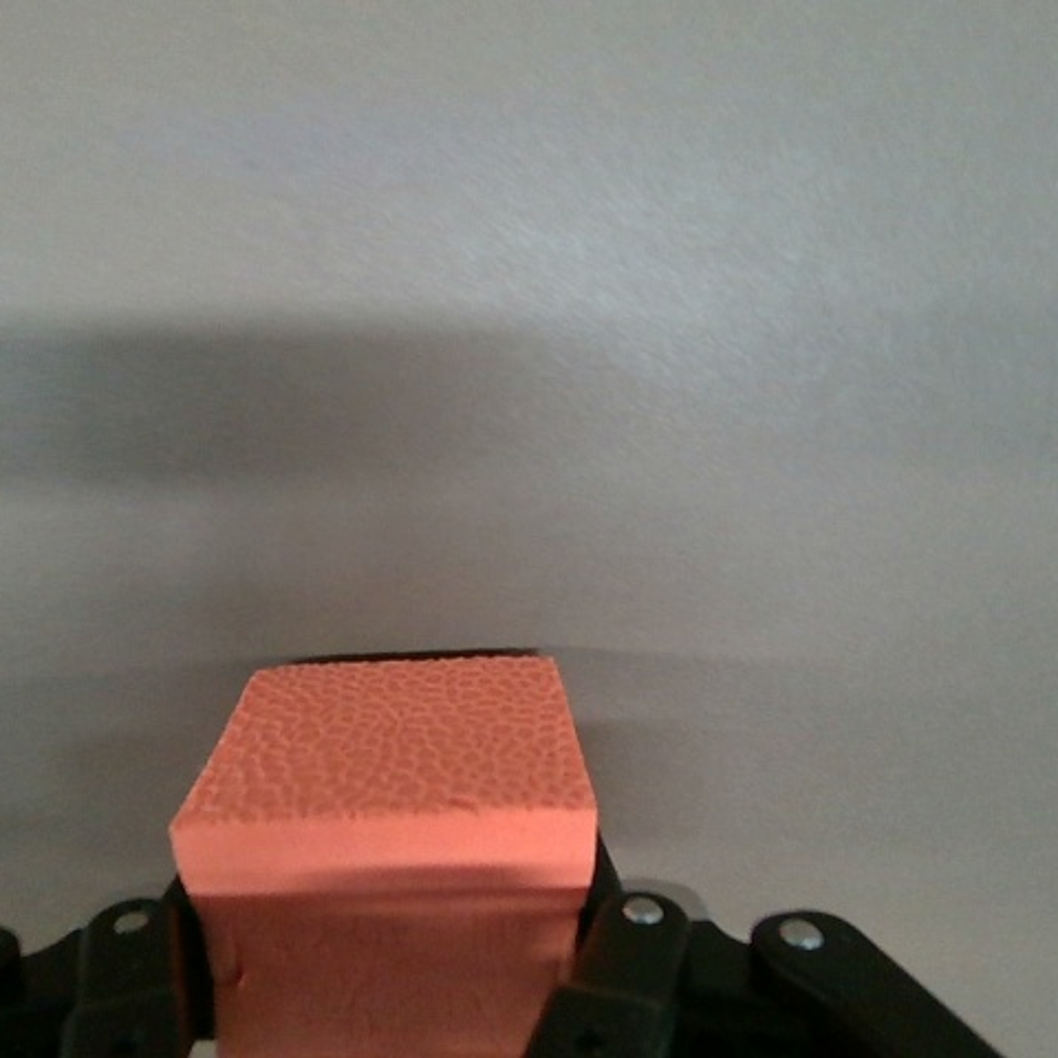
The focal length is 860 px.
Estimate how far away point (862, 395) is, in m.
0.161
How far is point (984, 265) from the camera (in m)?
0.157
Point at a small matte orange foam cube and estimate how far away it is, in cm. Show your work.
Location: (384, 832)
Edge pixels: (177, 857), (594, 857)
Span in the image = 594 - 177 = 417 px
True span: about 5.6 cm
Distance = focal length * true span / span in the image = 860 * 5.6 / 417 = 11.5 cm
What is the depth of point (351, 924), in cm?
11.6
